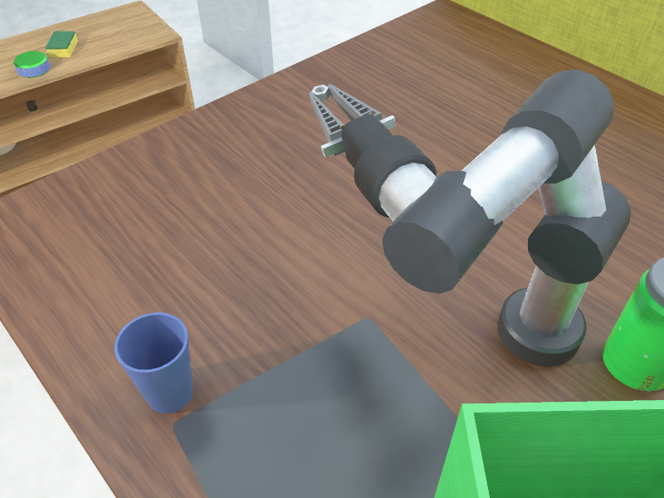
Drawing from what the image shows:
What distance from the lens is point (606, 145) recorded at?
1.04 m

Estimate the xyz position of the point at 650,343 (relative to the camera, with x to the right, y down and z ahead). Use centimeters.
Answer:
(33.8, 10.0, 66.9)

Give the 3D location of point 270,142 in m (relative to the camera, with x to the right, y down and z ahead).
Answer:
(-0.102, -0.178, 1.052)

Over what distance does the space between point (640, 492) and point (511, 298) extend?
10.35 inches

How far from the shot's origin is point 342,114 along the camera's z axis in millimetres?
1106

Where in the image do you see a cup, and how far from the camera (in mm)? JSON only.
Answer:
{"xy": [154, 351], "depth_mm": 711}

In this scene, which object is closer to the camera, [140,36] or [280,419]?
[280,419]

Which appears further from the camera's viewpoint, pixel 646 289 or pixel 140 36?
pixel 140 36

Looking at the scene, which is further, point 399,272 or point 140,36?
point 140,36

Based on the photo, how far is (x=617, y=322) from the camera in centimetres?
72.0

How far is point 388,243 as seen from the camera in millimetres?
552

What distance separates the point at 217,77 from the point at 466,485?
273.3 cm

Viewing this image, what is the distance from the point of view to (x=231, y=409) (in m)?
0.71

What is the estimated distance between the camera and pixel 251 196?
3.151 ft

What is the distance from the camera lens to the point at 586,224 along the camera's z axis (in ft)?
1.99

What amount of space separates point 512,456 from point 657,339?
0.25 metres

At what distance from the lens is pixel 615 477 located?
55.9 cm

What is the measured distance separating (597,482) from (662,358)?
18.5 cm
